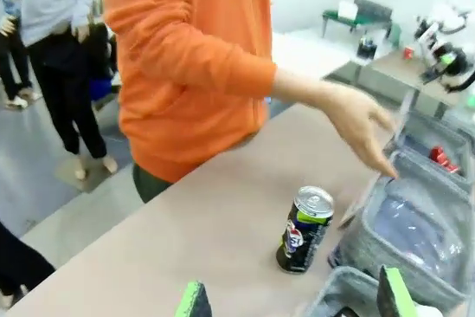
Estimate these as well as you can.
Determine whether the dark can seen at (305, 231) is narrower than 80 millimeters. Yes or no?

Yes

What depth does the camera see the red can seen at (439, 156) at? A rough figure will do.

71 centimeters

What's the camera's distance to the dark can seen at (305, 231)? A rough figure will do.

42 centimeters

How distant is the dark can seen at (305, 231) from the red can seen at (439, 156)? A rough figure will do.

55 centimeters

